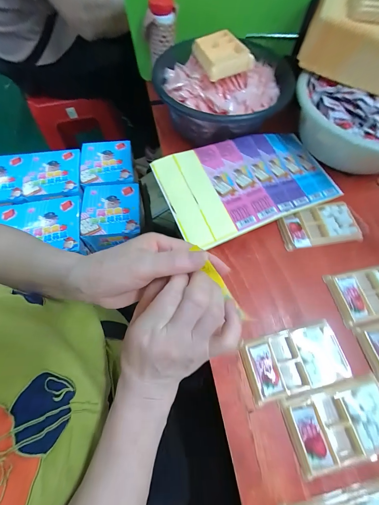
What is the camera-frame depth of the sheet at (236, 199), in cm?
39.5
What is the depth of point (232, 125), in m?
0.41
